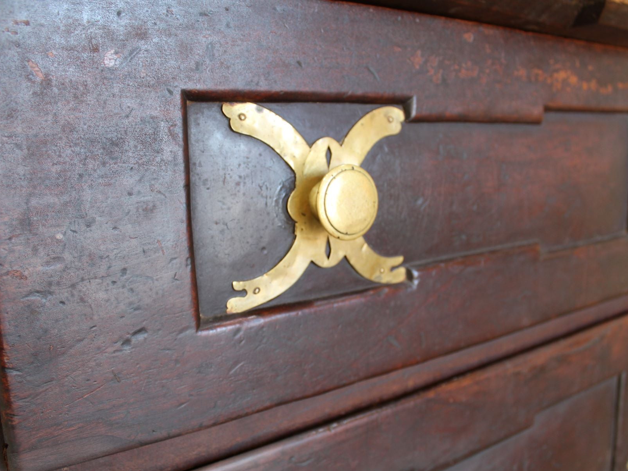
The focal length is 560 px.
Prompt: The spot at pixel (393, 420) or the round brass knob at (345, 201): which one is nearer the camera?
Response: the round brass knob at (345, 201)

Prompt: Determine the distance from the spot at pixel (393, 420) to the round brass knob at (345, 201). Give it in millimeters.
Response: approximately 153 millimeters

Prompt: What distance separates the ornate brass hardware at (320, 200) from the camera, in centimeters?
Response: approximately 28.9 centimeters

